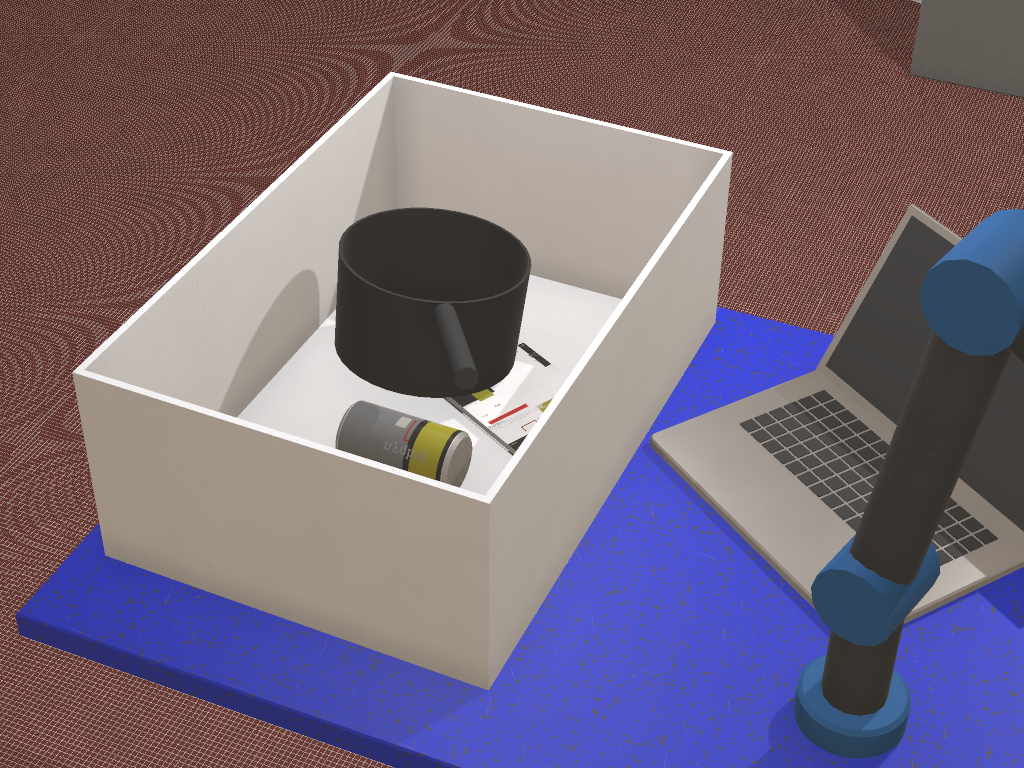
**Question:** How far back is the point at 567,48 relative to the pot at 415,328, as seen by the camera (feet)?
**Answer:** Approximately 7.1 feet.

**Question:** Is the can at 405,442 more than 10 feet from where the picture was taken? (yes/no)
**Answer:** No.

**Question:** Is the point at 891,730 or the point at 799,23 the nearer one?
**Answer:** The point at 891,730.

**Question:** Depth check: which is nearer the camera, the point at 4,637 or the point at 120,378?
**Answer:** The point at 120,378.

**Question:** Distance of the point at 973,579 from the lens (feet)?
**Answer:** Approximately 5.4 feet.

